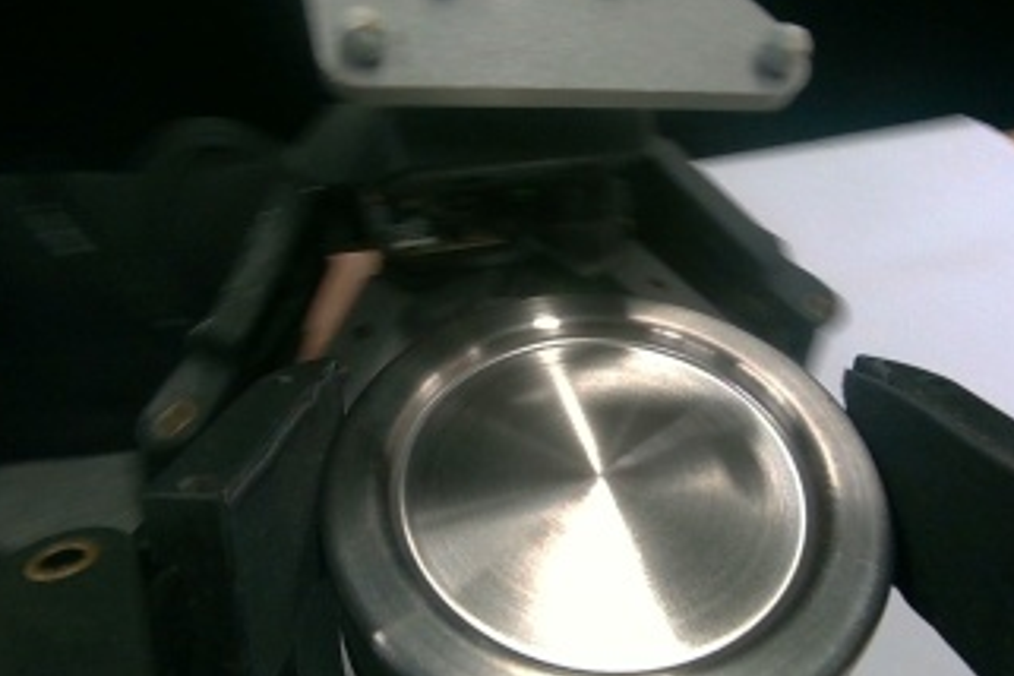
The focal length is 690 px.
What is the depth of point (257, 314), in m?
0.120
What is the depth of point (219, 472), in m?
0.065
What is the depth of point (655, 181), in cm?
13.7
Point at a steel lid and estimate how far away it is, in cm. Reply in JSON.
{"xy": [604, 532], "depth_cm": 7.4}
